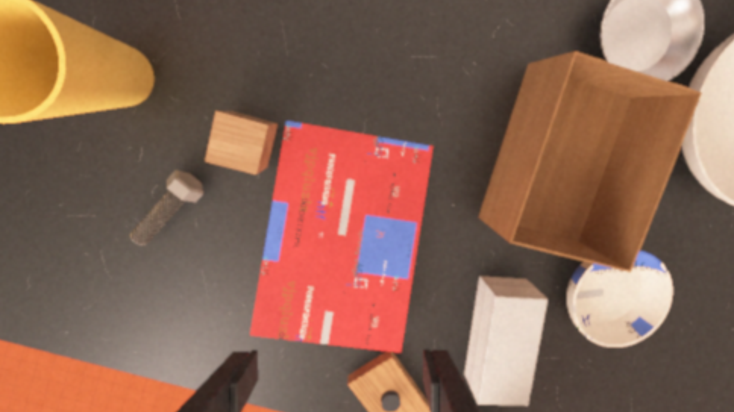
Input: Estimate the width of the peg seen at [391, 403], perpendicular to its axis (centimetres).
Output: 1.8cm.
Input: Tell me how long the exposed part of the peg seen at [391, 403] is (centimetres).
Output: 0.7cm.
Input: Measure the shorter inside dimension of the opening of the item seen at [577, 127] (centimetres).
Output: 10.0cm.
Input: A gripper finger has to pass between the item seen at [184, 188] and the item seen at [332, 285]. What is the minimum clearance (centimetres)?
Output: 5.7cm.
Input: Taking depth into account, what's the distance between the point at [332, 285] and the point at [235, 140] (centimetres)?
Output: 14.4cm.
